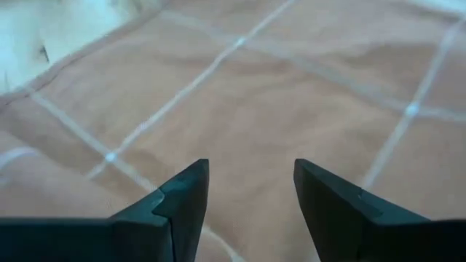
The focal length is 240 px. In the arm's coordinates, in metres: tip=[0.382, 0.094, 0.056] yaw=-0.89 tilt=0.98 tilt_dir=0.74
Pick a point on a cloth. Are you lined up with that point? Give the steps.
Cloth: pixel (250, 84)
Going straight down, the gripper lands at: (257, 212)
Error right in the picture ≈ 0.000 m
Error up in the picture ≈ 0.122 m
Picture right, in the arm's axes = (cos(yaw), sin(yaw)) = (cos(-0.89), sin(-0.89)) = (0.629, -0.777)
Picture up, in the arm's axes = (-sin(yaw), cos(yaw)) = (0.777, 0.629)
Move = error right × picture right + error up × picture up = 0.000 × (0.629, -0.777) + 0.122 × (0.777, 0.629) = (0.095, 0.077) m
Goal = tip + move = (0.382, 0.094) + (0.095, 0.077) = (0.477, 0.171) m
Distance to move = √(0.095² + 0.077²) = 0.122 m
Lined up (within 0.02 m)? 0.122 ≥ 0.02, so no
